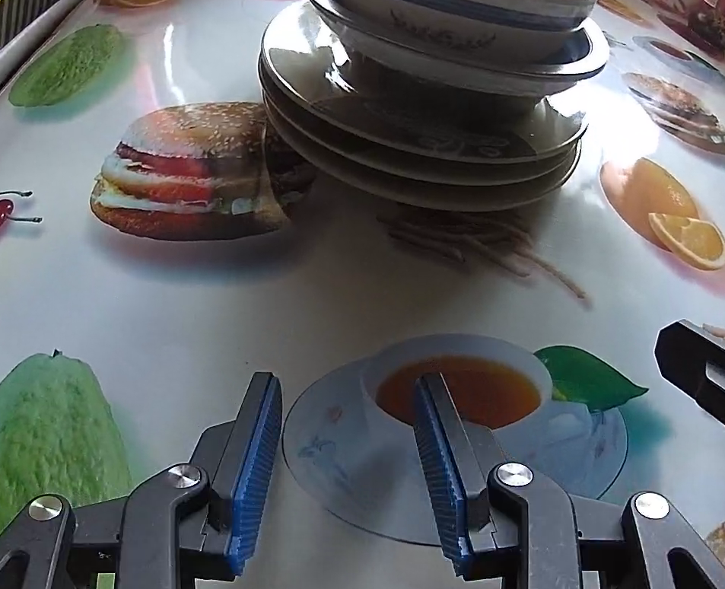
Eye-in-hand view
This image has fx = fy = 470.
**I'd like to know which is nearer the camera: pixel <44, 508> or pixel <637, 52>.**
pixel <44, 508>

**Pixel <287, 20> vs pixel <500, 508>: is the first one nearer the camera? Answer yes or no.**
No

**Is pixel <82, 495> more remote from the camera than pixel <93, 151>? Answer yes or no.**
No

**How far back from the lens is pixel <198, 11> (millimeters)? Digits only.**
252

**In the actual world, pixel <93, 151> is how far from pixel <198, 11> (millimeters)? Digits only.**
142

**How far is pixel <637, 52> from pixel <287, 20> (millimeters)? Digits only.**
296

